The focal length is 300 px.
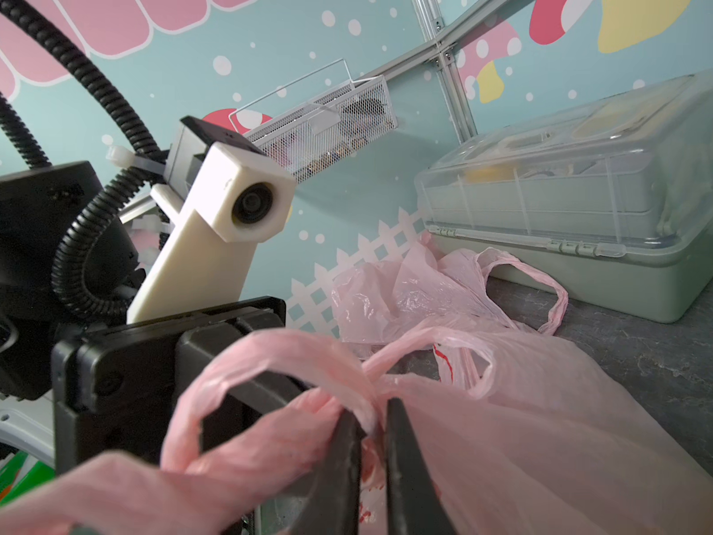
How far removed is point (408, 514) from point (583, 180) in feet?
1.26

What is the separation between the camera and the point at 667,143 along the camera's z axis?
268 millimetres

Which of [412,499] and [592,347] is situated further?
[592,347]

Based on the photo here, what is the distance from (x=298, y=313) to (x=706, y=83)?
27.36 inches

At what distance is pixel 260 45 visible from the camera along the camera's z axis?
564mm

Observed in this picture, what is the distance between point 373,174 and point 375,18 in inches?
11.91

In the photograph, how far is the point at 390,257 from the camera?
2.445 ft

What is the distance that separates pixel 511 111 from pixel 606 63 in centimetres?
19.0

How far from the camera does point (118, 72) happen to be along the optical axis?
0.50 m

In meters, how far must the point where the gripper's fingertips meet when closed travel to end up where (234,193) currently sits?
0.09

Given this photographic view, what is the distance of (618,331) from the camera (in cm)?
36.2

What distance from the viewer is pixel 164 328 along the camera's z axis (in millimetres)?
124

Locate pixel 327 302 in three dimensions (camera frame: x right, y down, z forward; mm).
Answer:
(-66, 74, 709)

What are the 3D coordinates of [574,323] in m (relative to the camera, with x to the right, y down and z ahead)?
(0.303, 0.071, 0.403)

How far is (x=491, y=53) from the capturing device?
0.59 m

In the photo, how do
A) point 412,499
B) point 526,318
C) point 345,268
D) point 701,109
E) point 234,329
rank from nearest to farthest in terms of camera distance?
point 412,499 → point 234,329 → point 701,109 → point 526,318 → point 345,268

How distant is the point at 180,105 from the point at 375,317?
49.3 cm

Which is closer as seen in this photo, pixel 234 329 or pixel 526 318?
pixel 234 329

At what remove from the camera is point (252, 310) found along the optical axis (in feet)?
0.54

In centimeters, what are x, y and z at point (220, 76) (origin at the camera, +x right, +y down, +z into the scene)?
(-24.9, -32.7, 55.2)

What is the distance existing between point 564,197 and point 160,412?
424mm

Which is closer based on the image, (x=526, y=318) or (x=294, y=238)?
(x=526, y=318)

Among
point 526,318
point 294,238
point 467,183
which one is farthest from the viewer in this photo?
point 294,238

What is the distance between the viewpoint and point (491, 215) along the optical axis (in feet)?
1.55

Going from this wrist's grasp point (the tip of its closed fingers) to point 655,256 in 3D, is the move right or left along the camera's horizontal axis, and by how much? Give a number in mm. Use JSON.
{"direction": "right", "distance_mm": 303}

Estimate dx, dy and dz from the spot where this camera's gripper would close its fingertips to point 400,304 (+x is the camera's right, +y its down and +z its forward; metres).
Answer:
(0.078, 0.015, 0.461)

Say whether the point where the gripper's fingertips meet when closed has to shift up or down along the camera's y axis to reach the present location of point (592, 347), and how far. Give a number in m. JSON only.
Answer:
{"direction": "down", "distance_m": 0.044}
